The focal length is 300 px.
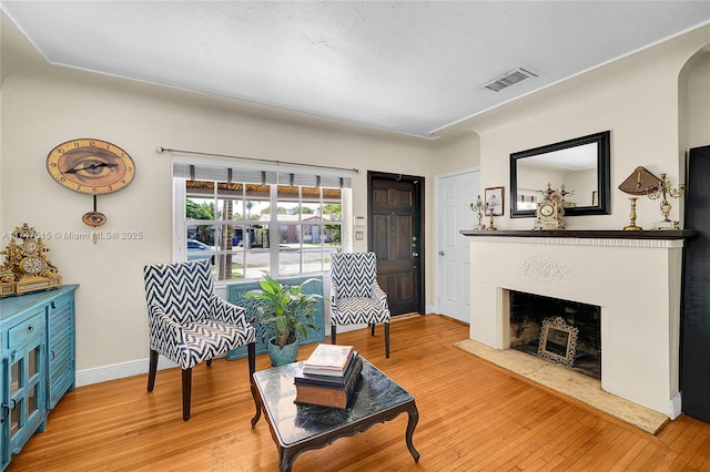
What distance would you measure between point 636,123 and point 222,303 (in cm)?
354

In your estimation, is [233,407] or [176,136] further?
[176,136]

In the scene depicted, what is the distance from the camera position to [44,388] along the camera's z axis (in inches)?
76.5

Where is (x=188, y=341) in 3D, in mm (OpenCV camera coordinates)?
(-1150, 730, 2076)

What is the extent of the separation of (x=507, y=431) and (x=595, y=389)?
98 centimetres

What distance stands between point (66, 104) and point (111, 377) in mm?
2272

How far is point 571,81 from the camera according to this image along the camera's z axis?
2.34 meters

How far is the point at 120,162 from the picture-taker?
8.46 feet

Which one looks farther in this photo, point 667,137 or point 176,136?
point 176,136

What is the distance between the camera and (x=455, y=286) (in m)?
4.16

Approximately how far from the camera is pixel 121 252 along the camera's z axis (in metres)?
2.62

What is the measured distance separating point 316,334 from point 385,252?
56.4 inches

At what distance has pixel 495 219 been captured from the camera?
3.34 metres

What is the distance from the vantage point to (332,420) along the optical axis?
1.41m

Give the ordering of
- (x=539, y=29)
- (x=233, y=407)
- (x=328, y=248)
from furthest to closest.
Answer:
(x=328, y=248) > (x=233, y=407) > (x=539, y=29)

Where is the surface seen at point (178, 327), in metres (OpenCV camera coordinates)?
(-1.24, 0.64, 2.11)

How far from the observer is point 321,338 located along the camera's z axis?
11.2 ft

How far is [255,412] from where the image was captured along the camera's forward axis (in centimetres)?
205

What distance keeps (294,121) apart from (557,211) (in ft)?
8.90

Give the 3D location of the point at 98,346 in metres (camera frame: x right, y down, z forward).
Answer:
(-2.16, 0.93, 2.54)

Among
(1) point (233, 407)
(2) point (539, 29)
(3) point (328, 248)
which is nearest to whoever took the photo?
(2) point (539, 29)

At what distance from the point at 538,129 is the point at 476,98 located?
28.3 inches
